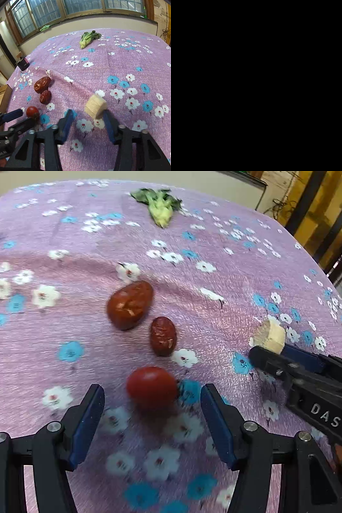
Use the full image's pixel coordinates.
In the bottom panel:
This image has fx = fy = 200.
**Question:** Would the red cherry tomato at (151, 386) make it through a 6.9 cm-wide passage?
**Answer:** yes

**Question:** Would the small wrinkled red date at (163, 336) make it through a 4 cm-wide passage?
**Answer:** yes

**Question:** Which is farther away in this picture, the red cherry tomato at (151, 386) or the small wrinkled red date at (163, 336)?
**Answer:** small wrinkled red date

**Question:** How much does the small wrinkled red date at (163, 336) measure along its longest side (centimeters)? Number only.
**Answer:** 3.2

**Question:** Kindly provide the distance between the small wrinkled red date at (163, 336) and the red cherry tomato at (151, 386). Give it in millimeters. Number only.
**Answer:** 43

